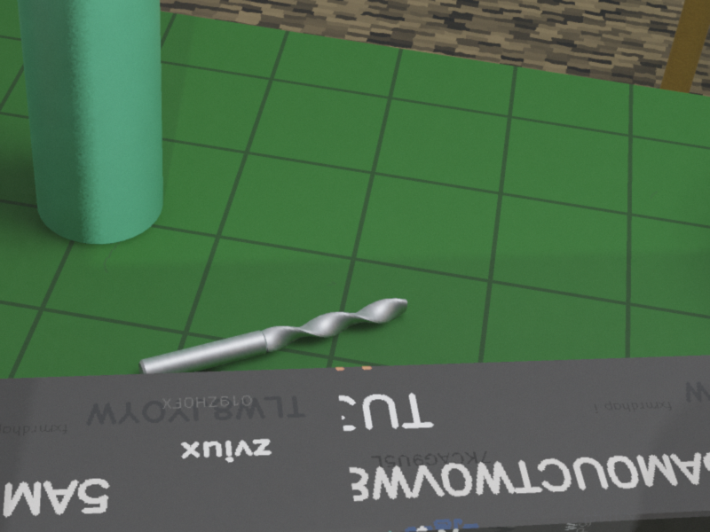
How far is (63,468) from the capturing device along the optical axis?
27.5 cm

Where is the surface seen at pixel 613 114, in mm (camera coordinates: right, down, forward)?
(80, -47, 437)

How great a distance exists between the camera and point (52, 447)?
0.278 m

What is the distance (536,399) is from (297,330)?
7.6cm

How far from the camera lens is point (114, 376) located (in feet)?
0.961

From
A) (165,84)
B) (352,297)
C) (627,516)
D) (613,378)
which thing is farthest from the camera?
(165,84)

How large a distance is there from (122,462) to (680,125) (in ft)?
0.759

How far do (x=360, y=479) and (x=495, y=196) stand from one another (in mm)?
145

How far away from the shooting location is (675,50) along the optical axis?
1.315 metres

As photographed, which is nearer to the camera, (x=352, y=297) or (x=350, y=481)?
(x=350, y=481)

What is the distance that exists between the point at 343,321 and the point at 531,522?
0.096 meters

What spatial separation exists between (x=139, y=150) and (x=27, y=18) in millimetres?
46

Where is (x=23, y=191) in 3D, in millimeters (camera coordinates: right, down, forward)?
(-92, -21, 388)

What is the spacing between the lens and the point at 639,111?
17.29 inches

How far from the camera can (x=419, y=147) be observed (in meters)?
0.417

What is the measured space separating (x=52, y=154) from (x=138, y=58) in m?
0.036

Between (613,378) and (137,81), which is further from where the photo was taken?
(137,81)

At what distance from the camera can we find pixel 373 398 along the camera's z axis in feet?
0.966

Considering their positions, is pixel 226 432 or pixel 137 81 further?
pixel 137 81

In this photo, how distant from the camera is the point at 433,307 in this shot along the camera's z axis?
1.209ft

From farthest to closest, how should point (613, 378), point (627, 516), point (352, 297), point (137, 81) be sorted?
point (352, 297) > point (137, 81) > point (613, 378) > point (627, 516)

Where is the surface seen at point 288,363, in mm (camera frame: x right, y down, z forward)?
(-16, 24, 350)

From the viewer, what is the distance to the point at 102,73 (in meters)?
0.337
